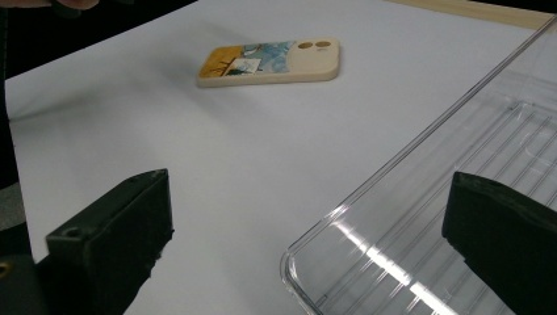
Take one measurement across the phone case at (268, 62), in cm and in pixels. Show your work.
Actual size ≈ 16.5 cm
Edges: (203, 66), (338, 58)
Apparent size = √((338 − 203)² + (66 − 58)²) = 135 px
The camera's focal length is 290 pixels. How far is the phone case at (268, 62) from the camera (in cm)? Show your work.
Distance = focal length × actual size / apparent size = 290 × 16.5 / 135 = 35.4 cm
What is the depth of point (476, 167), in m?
0.206
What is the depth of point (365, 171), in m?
0.222
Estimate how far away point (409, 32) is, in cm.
34.0
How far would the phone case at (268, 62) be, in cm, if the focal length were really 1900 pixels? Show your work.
Distance = focal length × actual size / apparent size = 1900 × 16.5 / 135 = 232.2 cm
